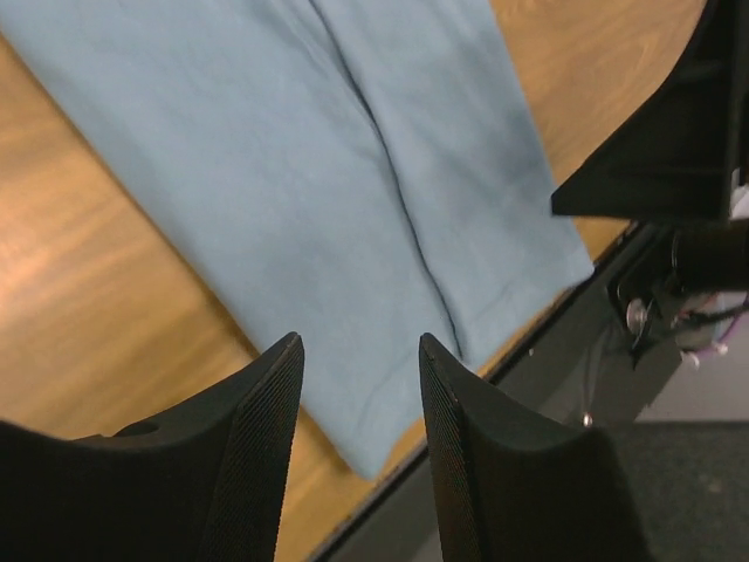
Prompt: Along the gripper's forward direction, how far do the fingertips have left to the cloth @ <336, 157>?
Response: about 129 millimeters

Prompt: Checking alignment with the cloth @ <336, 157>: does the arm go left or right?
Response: left

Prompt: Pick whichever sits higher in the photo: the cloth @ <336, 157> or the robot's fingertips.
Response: the cloth @ <336, 157>

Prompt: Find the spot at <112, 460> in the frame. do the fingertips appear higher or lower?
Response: higher

